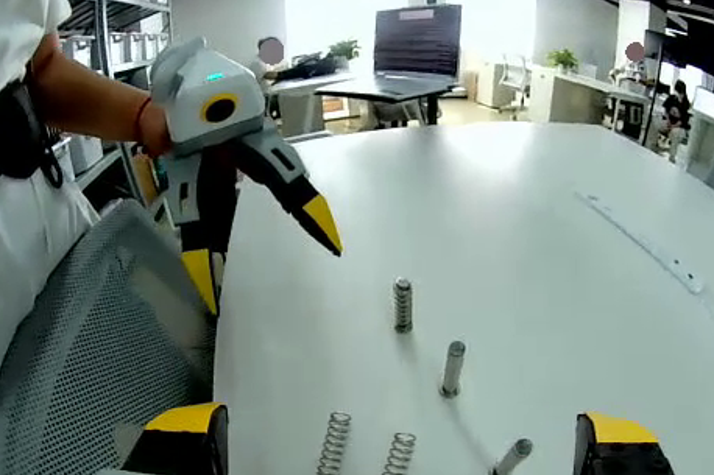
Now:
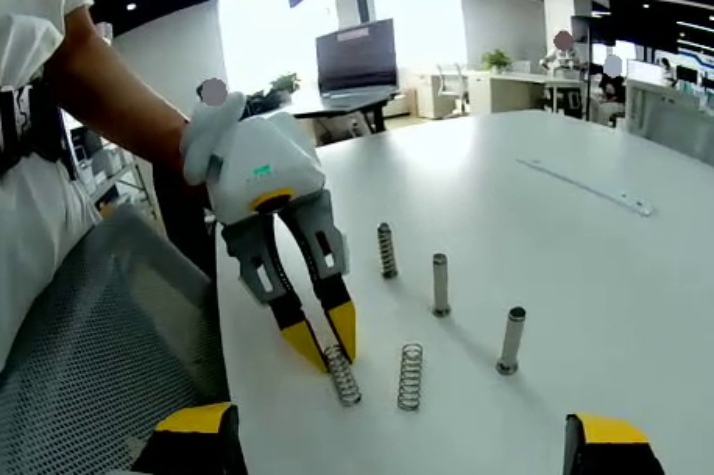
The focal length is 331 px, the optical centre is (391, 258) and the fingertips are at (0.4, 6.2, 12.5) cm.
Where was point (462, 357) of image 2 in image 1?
[457, 449]
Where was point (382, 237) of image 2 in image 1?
[401, 293]
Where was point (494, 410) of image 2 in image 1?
out of view
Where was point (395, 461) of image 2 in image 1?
out of view
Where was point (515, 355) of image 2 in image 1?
[511, 470]
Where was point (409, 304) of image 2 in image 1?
[416, 369]
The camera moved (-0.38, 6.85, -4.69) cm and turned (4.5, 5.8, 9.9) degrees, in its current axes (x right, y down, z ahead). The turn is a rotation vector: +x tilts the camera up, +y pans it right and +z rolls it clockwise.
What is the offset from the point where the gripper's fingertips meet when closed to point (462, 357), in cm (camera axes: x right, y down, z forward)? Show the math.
Same point in image 1: (457, 449)
Lens distortion: too large to triangulate
Depth: about 24.4 cm
Right of the camera: about 5.4 cm
Down from the camera: about 7.7 cm
From the fingertips = (right, down, depth) - fingertips = (5.4, 7.7, 24.4) - (0.4, 6.2, 12.5) = (5.0, 1.5, 11.9) cm
Between the fingers? no
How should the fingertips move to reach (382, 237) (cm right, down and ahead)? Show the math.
Same point in image 1: (401, 293)
Lens distortion: small
Without the rotation = (401, 293) rotated by (-4.5, -5.8, -9.9) degrees = (376, 320)
Parallax in y = 320 - 237 = 83 px
Pixels from centre = 320 - 258 = 62 px
Depth = (focal length * move down - pixels from centre * move ahead) / parallax = (331 * 6.85 - 62 * (-4.69)) / 83 = (2267.35 - (-290.78)) / 83 = 2558.13 / 83 = 30.8 cm
Right of the camera = (x - centre x) * depth / focal length = (382 - 391) * 30.8 / 331 = -0.8 cm
Down from the camera = (y - centre y) * depth / focal length = (237 - 258) * 30.8 / 331 = -2.0 cm
From the fingertips = (right, down, depth) - fingertips = (-0.8, -2.0, 30.8) - (0.4, 6.2, 12.5) = (-1.2, -8.2, 18.3) cm
Between the fingers? no
